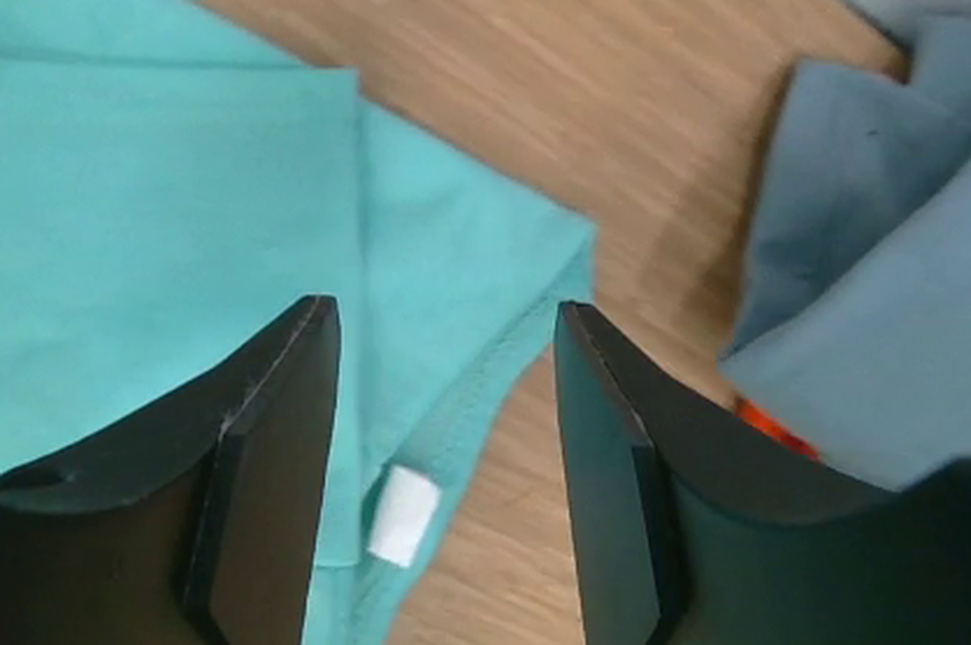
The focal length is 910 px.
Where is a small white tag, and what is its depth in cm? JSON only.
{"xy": [412, 497], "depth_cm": 27.1}
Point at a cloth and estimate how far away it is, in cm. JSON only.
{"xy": [19, 189], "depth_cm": 24.3}
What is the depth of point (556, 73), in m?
0.301
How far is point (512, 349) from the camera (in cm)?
29.3
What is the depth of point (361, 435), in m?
0.274
